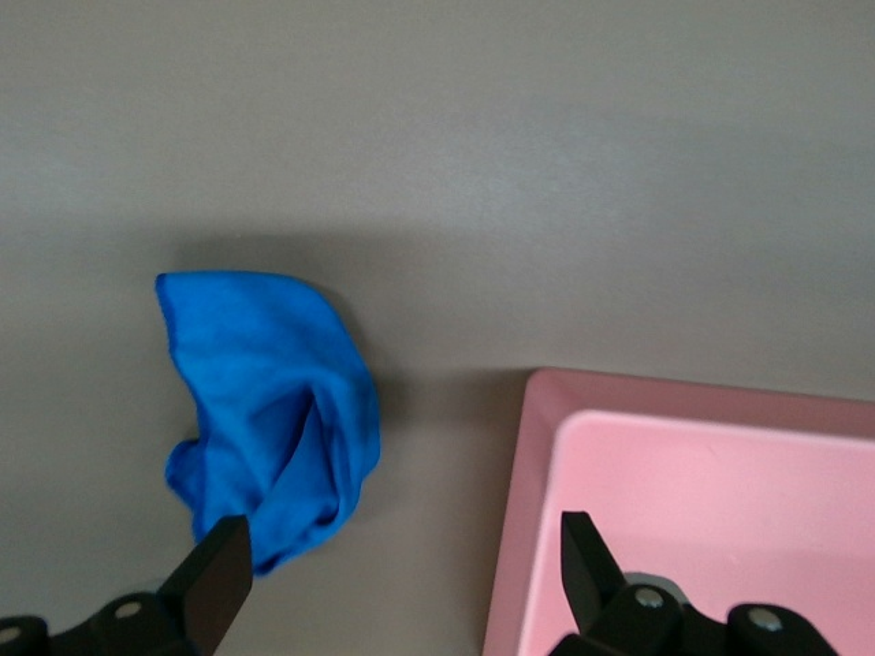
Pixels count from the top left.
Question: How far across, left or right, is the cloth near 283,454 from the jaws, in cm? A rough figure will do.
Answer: Left 7 cm

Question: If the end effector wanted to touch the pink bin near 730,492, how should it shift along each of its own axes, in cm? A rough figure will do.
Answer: Right 20 cm, down 7 cm, forward 17 cm

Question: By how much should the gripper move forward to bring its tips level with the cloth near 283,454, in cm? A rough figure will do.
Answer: About 13 cm

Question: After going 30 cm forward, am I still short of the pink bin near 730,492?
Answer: No

